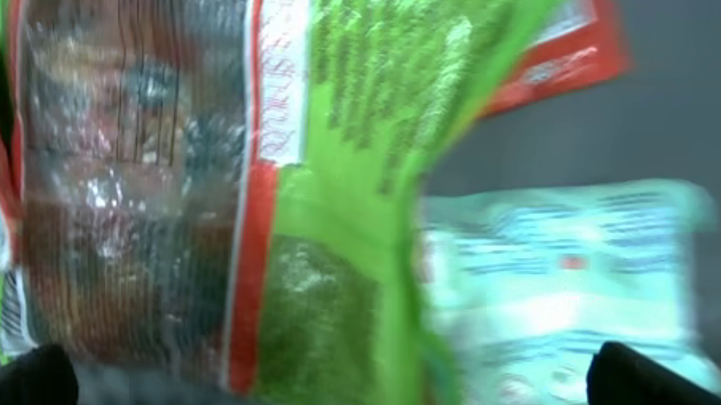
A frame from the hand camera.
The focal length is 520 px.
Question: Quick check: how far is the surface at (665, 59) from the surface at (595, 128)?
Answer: 32 mm.

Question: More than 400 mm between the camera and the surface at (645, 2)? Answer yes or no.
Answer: No.

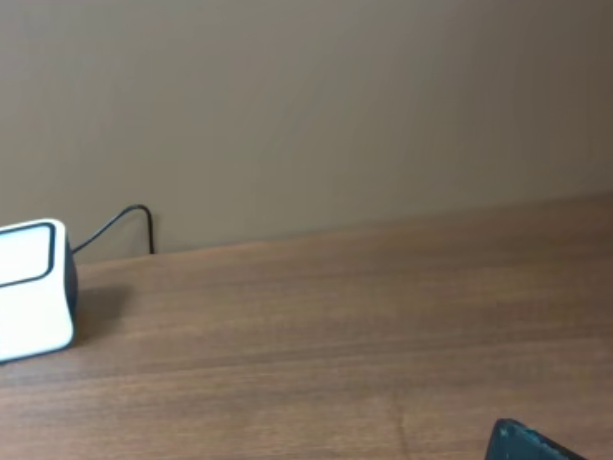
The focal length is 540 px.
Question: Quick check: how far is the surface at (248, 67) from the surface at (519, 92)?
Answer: 285 mm.

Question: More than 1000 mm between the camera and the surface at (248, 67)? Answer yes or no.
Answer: No.

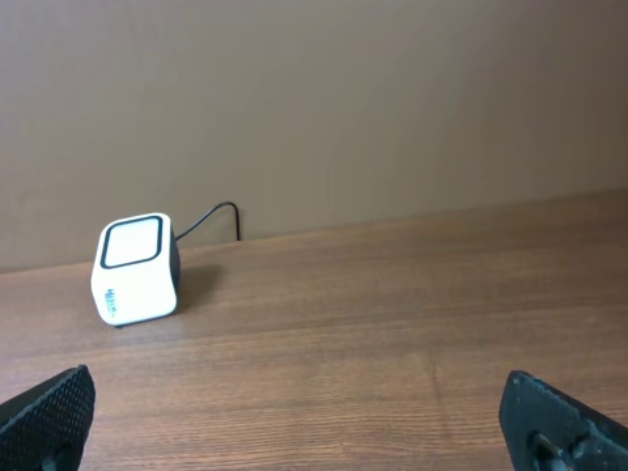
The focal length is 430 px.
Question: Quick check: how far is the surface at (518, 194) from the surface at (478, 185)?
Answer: 63 mm.

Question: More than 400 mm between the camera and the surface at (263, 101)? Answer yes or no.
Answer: Yes.

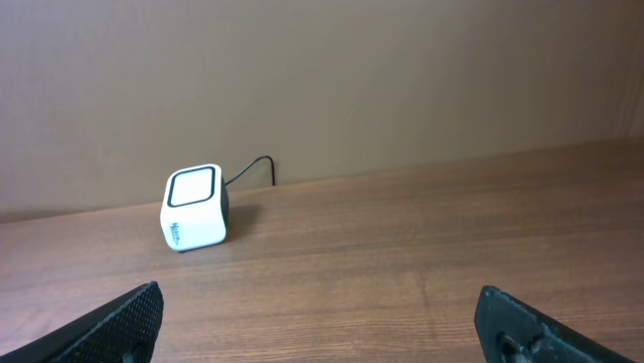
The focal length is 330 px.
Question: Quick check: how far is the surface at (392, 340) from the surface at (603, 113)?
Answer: 584 mm.

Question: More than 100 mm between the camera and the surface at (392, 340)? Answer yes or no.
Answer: Yes.

